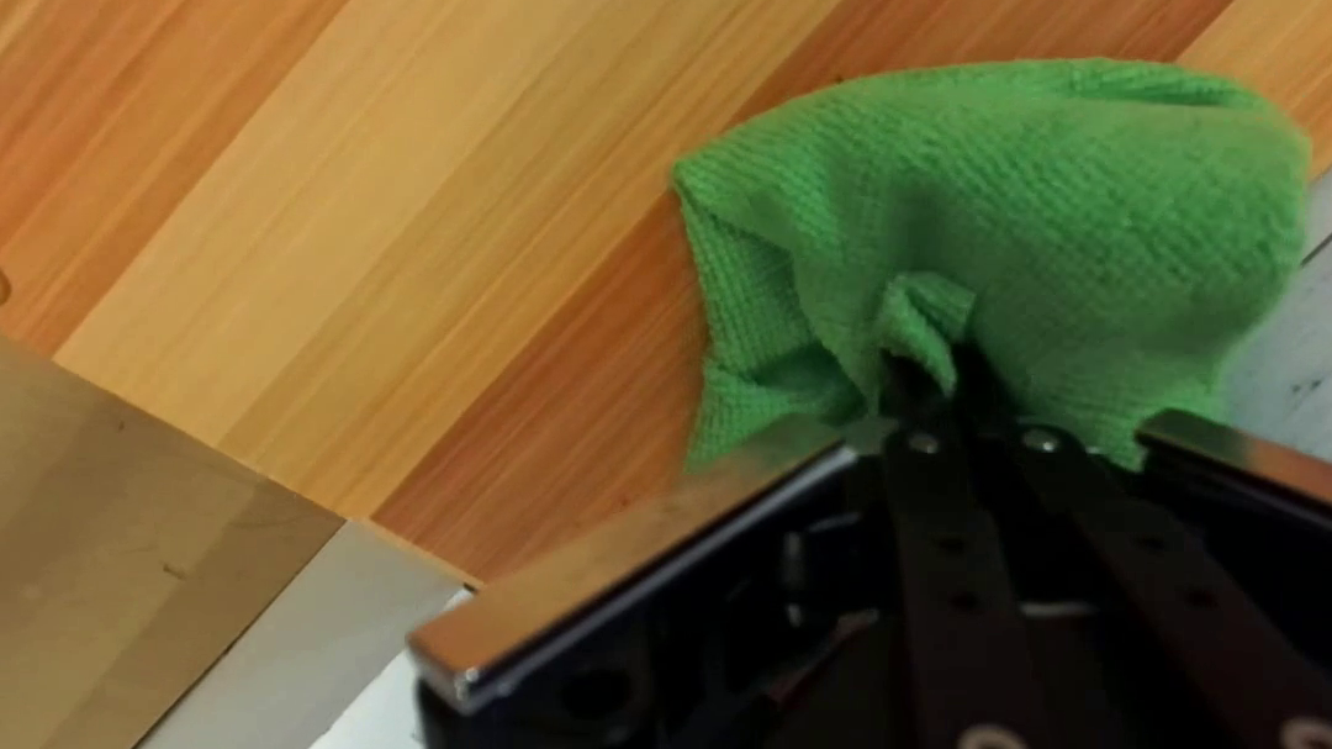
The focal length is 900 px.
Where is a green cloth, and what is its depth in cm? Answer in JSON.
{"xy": [1085, 206], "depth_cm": 12.5}
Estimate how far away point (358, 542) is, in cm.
27.1
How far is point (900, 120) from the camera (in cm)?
13.9
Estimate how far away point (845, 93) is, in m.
0.148
